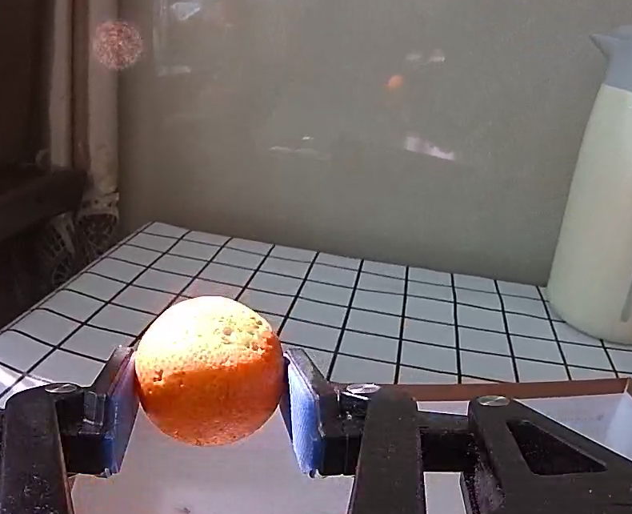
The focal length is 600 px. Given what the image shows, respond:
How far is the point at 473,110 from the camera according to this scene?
1.916 ft

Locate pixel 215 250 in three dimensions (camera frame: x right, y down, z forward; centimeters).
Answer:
(-10.1, -0.7, 59.8)

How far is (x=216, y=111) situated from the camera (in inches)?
24.92

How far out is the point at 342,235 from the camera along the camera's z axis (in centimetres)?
65.2

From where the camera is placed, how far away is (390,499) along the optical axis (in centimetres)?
7.4

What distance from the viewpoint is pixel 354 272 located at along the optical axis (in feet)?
1.92

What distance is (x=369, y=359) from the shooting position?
44.1cm

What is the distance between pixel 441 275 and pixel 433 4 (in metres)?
0.27

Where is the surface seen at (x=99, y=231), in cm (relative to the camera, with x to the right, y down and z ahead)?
(-24.9, -2.8, 66.1)

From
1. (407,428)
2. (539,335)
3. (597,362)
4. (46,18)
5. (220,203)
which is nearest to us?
(407,428)

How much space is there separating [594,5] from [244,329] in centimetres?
56.1

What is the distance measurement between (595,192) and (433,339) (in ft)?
0.62

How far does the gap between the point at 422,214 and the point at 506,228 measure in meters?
0.09

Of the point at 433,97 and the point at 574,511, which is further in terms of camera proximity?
the point at 433,97

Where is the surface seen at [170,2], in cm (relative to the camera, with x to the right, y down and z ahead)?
(-15.3, -27.9, 59.9)

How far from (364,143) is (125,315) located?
30.6 cm

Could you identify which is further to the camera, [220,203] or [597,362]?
[220,203]

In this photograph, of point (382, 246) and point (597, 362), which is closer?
point (597, 362)

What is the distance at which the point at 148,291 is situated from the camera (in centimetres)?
49.8

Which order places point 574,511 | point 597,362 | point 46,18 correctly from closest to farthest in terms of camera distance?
1. point 574,511
2. point 597,362
3. point 46,18

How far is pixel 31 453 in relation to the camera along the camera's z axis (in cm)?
7.6

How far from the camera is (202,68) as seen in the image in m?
0.62

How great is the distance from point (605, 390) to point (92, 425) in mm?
346
